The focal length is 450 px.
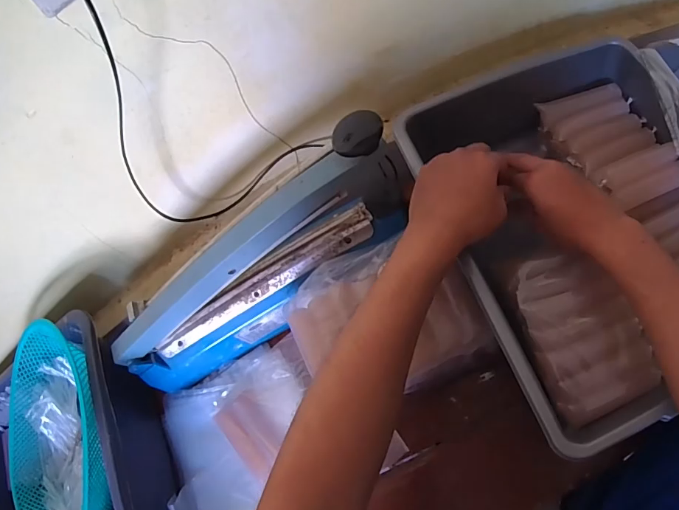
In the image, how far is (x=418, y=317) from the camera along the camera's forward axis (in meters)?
0.343

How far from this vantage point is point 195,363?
551 millimetres

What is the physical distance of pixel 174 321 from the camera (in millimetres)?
499

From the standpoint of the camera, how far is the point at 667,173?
1.254 ft

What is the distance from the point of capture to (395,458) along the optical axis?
0.445 m

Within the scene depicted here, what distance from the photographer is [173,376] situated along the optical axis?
0.547m

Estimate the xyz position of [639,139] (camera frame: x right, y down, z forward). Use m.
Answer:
(0.333, -0.146, 0.425)

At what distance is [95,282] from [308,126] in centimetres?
36.2

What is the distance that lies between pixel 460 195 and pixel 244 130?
0.273m

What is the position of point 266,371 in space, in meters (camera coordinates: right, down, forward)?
(-0.093, 0.140, 0.542)

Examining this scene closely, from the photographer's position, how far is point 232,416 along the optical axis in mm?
529

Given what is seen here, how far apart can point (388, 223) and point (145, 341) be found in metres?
0.314

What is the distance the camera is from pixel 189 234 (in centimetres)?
60.3

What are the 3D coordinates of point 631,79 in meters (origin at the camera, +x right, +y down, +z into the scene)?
(0.335, -0.230, 0.437)

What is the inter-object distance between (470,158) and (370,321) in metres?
0.170

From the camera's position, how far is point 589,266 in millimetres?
400
